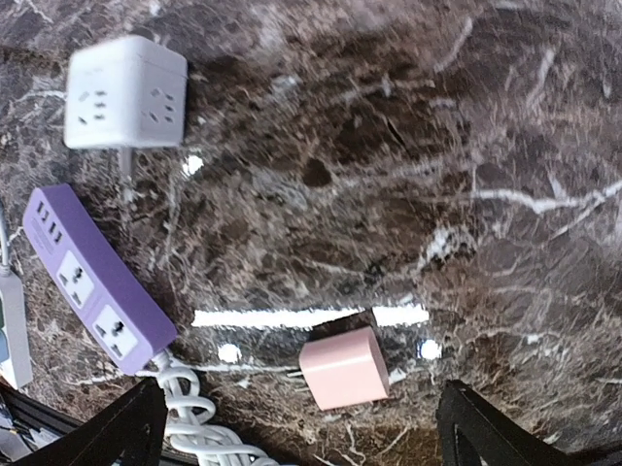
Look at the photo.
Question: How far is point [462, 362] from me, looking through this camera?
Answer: 0.184 meters.

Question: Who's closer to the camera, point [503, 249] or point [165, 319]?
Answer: Point [503, 249].

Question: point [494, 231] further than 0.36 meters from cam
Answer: Nope.

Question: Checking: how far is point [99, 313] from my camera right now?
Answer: 0.202 meters.

